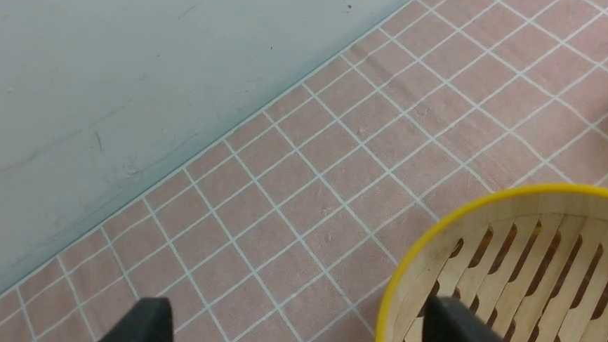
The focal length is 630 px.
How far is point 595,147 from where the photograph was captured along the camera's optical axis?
0.513m

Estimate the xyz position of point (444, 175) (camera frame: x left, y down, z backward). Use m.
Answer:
(-0.117, 0.004, -0.536)

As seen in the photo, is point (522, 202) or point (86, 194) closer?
point (522, 202)

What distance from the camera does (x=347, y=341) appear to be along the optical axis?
48.0 cm

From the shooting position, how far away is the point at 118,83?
19.55 inches

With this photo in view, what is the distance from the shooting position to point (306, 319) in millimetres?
498

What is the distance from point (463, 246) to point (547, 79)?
0.192 metres

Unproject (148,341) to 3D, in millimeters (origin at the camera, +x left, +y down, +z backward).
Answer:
(24, 27, -98)

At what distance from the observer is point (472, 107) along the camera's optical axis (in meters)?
0.566

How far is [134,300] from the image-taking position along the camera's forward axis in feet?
1.791

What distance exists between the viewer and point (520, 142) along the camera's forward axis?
0.535 meters

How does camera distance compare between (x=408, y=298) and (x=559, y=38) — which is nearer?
(x=408, y=298)

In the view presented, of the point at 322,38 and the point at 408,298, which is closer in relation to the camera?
the point at 408,298

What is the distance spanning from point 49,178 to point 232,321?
19.0 cm

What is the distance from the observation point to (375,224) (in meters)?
0.527

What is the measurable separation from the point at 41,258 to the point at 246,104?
0.778 feet

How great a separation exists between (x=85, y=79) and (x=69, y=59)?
0.073ft

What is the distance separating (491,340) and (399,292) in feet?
1.158

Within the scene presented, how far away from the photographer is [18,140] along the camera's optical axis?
0.472m

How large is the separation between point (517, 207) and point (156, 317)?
38.7 cm

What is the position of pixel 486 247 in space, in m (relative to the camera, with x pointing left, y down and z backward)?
(-0.130, 0.055, -0.460)
